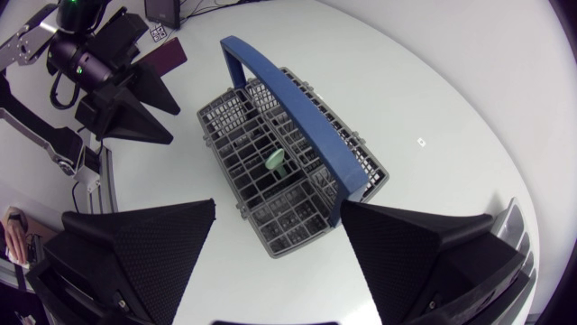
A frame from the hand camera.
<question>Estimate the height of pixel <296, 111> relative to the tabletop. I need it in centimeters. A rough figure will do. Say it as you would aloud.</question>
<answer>Twenty-two centimetres.</answer>
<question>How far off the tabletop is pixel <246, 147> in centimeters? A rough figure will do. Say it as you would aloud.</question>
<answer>Twelve centimetres.</answer>
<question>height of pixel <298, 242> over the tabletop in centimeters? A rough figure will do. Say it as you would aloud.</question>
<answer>Twelve centimetres.</answer>
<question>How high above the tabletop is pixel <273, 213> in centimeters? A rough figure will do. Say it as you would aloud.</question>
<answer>Twelve centimetres.</answer>
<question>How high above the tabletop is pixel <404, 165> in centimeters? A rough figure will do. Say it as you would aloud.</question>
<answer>Zero centimetres.</answer>
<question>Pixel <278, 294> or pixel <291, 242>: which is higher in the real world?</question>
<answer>Pixel <291, 242>.</answer>
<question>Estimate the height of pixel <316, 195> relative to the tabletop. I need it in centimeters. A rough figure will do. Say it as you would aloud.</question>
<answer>Twelve centimetres.</answer>
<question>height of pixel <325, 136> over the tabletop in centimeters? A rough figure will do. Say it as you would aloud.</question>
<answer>Twenty-one centimetres.</answer>
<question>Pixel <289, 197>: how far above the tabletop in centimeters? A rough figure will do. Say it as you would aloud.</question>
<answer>Twelve centimetres.</answer>
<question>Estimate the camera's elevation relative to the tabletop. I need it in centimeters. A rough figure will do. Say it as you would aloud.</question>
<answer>Thirty-two centimetres.</answer>
